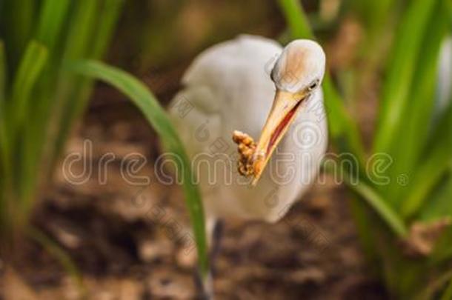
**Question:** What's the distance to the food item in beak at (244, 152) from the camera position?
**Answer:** About 1080 mm.

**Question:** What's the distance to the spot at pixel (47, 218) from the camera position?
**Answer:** About 1531 mm.

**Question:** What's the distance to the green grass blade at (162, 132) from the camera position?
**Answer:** About 1230 mm.

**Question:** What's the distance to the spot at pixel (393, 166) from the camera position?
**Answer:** About 1382 mm.

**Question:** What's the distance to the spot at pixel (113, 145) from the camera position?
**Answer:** About 1710 mm.

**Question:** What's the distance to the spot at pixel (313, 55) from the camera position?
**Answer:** About 1086 mm.

